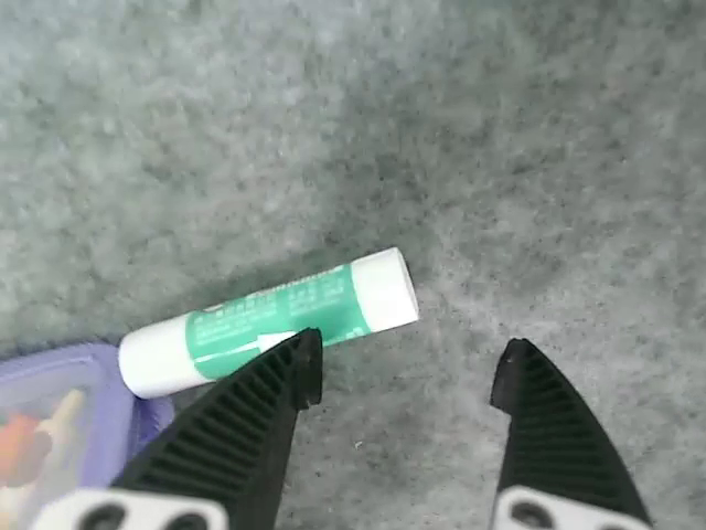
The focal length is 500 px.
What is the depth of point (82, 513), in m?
0.067
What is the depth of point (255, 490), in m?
0.083
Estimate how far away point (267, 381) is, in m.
0.107
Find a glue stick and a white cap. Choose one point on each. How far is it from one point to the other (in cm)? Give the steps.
Glue stick: at (364, 297), depth: about 12.3 cm
White cap: at (381, 275), depth: about 12.3 cm
Gap across the image: about 0.7 cm
Depth gap = 12.3 - 12.3 = 0.0 cm
Distance = sqrt(gap across the image^2 + depth gap^2) = sqrt(0.7^2 + 0.0^2) = 0.7 cm
